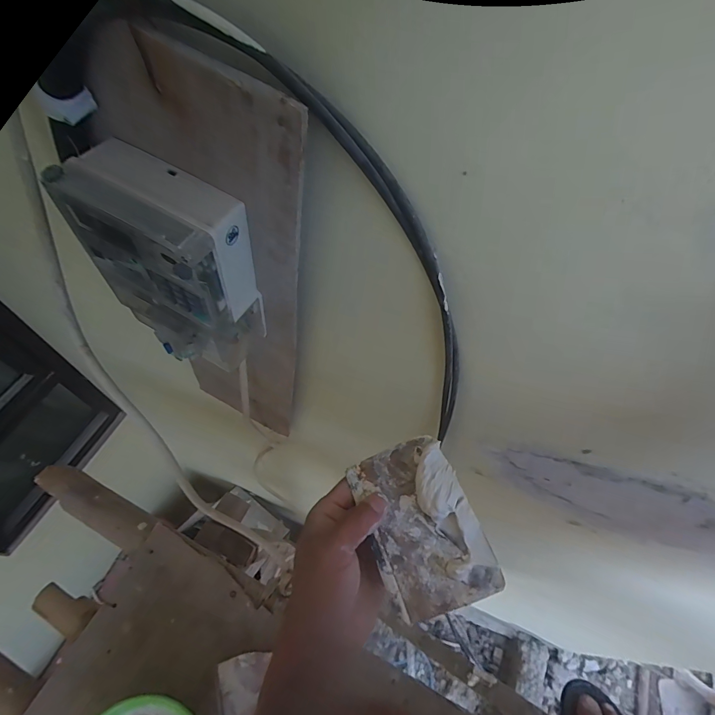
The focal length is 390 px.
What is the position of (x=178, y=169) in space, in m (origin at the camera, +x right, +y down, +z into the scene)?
(-0.136, -0.143, 0.299)

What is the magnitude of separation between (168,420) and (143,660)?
363 mm

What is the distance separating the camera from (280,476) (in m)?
1.018

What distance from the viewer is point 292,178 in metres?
0.250

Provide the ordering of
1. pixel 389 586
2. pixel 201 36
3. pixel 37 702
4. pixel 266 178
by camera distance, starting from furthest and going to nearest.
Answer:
1. pixel 37 702
2. pixel 389 586
3. pixel 266 178
4. pixel 201 36

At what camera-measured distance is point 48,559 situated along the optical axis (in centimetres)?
118.0

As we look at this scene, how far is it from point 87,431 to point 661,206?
1.510m

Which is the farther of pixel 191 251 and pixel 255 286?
pixel 255 286

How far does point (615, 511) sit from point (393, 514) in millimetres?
333

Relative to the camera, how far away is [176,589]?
549 mm

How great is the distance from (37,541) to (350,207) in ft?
4.479

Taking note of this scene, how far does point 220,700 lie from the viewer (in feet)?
1.561

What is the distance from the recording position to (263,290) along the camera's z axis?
0.382m

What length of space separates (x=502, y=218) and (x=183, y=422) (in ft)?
2.271

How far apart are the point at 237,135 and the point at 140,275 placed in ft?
0.486

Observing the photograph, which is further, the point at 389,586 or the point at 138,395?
the point at 138,395

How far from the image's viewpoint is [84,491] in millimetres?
641

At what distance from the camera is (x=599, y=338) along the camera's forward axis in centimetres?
34.8

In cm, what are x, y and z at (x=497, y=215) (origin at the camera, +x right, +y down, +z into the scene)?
(11.4, -11.5, 31.9)

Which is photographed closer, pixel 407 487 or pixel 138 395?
pixel 407 487

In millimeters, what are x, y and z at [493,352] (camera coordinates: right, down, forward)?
(128, -4, 371)

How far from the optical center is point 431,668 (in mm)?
1699

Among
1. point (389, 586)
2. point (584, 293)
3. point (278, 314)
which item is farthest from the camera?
point (278, 314)
